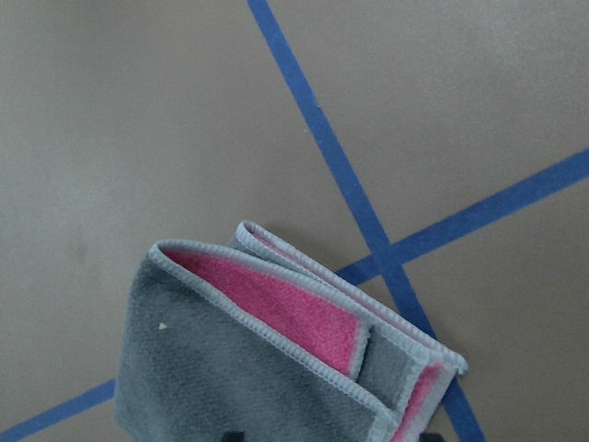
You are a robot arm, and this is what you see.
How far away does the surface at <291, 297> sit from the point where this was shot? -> 8in
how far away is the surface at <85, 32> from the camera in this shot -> 12in
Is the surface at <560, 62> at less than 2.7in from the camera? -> no
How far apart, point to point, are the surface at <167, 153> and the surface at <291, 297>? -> 5in
